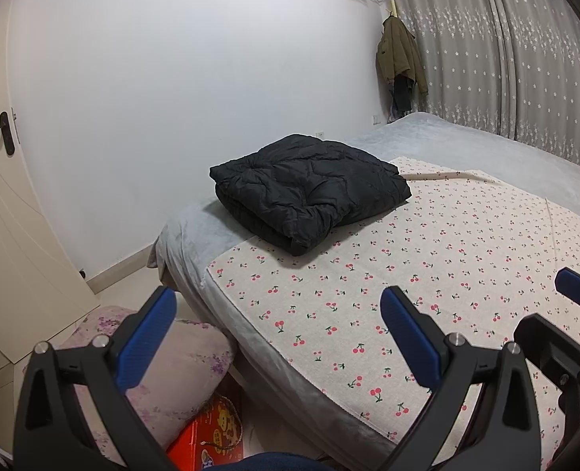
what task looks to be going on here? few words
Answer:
folding a black padded garment or blanket
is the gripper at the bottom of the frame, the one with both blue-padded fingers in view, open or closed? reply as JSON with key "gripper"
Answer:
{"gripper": "open"}
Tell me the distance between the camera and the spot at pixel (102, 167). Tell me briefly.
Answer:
I'd estimate 0.878 m.
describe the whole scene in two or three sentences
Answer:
A bedroom with a bed covered by a pale sheet with a small red print, and a dark, puffy folded item lying on it. A pinkish cushion and a red bag-like item sit on the floor beside the bed. A garment hangs by patterned grey curtains at the back, and part of a door shows on the left.
